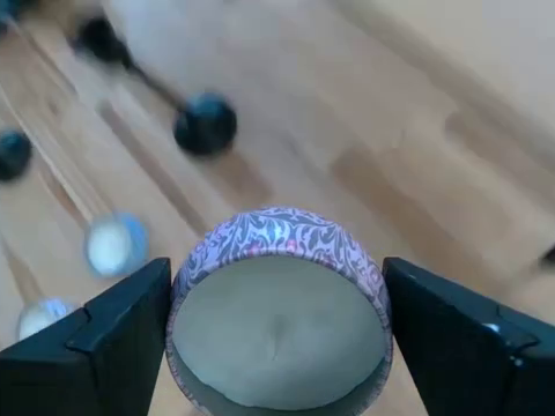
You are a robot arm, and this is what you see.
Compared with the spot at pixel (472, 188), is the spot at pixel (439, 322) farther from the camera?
no
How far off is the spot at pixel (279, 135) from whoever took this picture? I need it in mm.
364 mm
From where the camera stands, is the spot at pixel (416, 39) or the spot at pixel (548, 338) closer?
the spot at pixel (548, 338)
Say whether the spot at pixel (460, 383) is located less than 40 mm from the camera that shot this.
no
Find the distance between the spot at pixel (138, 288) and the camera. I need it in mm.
81 mm
